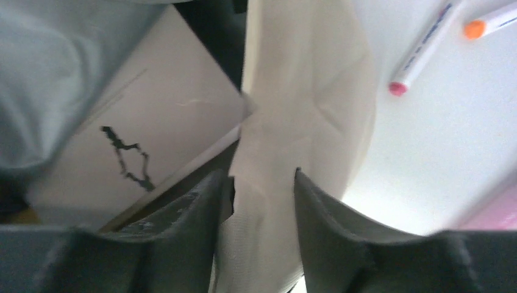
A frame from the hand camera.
Operator: Looking at this photo, which direction (right or left) should the gripper shift to avoid the pink-capped marker near (424, 49)?
Robot: left
Operator: What's the sideways direction that gets the gripper in line with the orange cap near (474, 28)?
Robot: right
Operator: Would 20cm of travel straight ahead put the fingertips further forward than the orange cap near (474, 28)? True or false?
Robot: true
